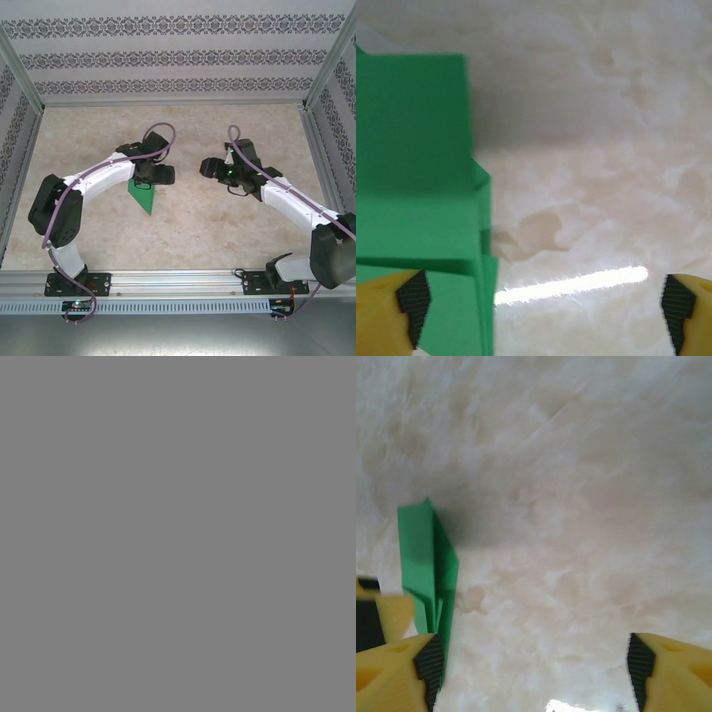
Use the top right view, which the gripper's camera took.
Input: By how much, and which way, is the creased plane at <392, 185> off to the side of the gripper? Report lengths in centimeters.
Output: 7.0 to the left
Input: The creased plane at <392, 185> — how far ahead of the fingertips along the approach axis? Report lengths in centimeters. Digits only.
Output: 4.9
